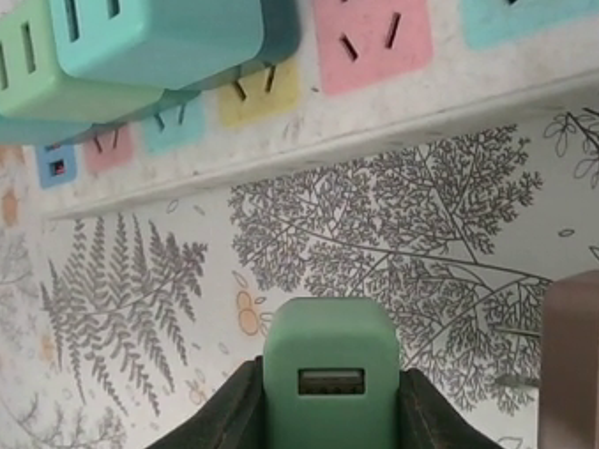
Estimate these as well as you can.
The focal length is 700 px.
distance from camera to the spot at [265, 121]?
I'd say 19.1 centimeters.
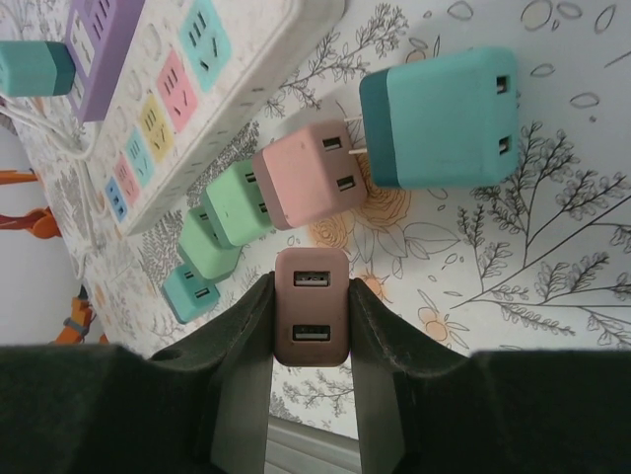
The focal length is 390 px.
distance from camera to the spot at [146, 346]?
I'd say 54.3 centimeters.
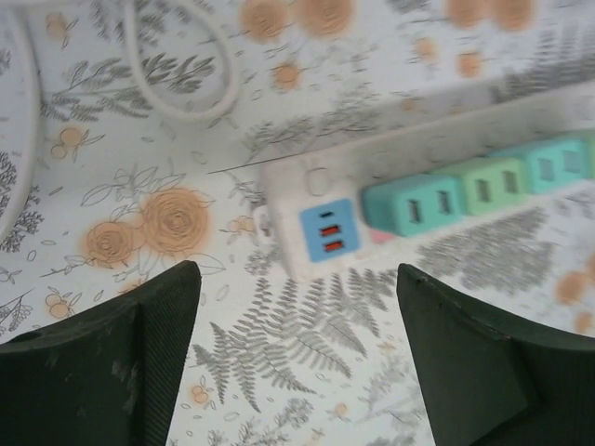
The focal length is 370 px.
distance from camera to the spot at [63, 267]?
I'd say 22.4 centimeters.
